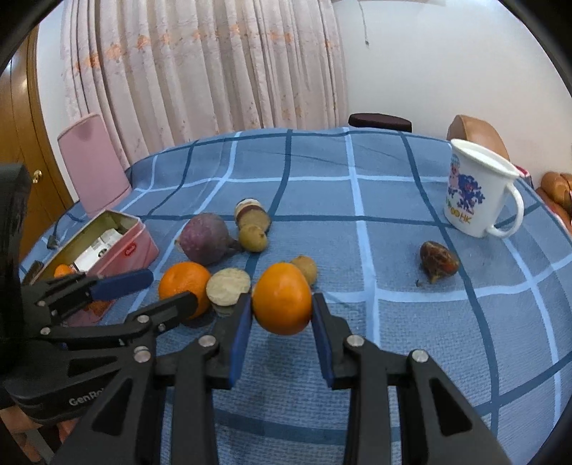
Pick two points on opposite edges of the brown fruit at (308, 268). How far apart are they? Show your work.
Actual size ~ 2.3 cm
Edge pixels: (298, 256), (316, 278)
Apparent size = sqrt((316 - 298)**2 + (278 - 256)**2) = 28 px
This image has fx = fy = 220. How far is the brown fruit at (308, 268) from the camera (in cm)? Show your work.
Distance = focal length * actual size / apparent size = 220 * 2.3 / 28 = 18.1 cm
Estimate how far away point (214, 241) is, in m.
0.187
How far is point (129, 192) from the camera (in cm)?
42.9
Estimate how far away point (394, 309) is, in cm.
14.4
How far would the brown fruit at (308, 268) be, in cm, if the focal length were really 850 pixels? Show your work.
Distance = focal length * actual size / apparent size = 850 * 2.3 / 28 = 69.8 cm
